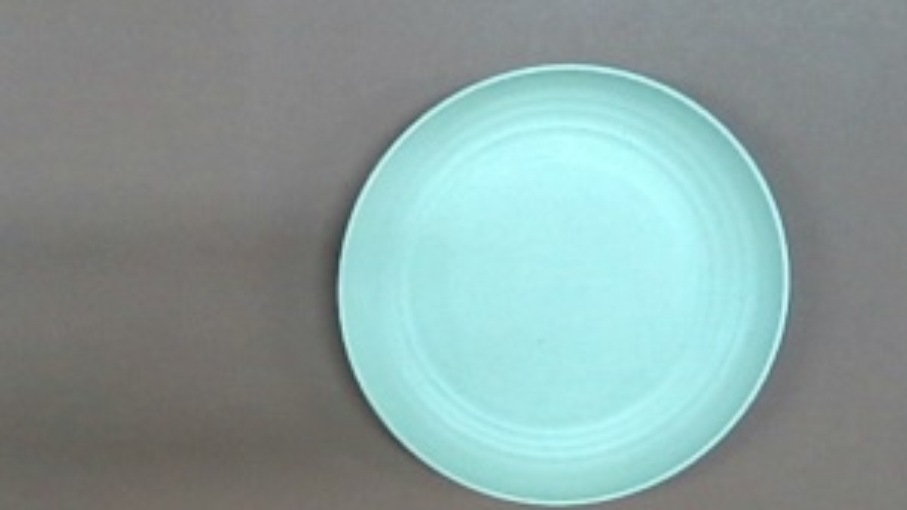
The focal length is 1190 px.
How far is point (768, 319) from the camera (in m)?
0.593
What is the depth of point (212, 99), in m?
0.605
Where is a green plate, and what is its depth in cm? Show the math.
Location: (566, 245)
Opposite edges: (340, 284), (786, 284)
Size in the image = 786 - 340 = 446 px
True size ≈ 22.4 cm
Distance = focal length · true size / size in the image = 1190 · 22.4 / 446 = 59.8 cm
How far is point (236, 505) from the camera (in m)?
0.658
